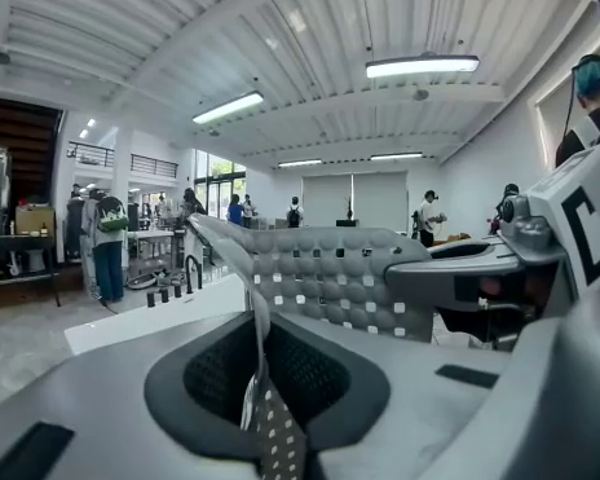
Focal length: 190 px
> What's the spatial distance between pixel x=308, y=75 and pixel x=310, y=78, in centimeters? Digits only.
6.3
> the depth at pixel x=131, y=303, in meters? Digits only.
1.831
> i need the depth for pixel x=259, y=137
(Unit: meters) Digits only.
3.927
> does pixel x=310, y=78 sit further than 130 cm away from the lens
yes
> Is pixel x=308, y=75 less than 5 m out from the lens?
yes
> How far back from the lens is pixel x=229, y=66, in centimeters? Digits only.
165.5
